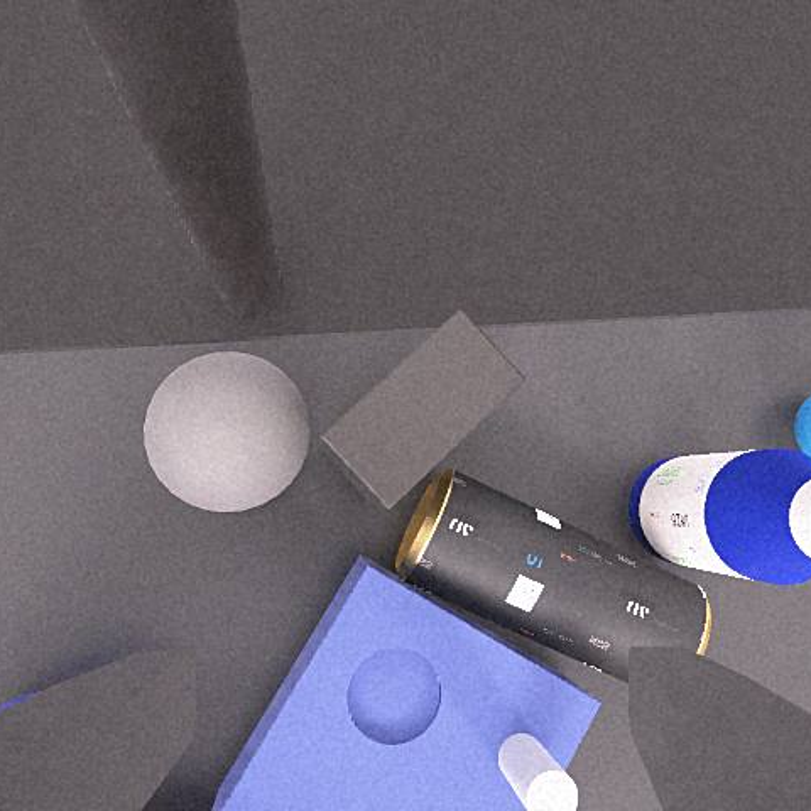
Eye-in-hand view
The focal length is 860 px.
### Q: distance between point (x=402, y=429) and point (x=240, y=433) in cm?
6.7

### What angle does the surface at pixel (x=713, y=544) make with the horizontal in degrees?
90

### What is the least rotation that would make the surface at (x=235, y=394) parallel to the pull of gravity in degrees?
66

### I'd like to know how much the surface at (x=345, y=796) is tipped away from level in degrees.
0

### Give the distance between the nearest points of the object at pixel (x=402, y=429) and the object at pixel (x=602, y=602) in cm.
0.9

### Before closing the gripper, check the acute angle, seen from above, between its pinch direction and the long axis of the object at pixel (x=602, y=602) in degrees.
26

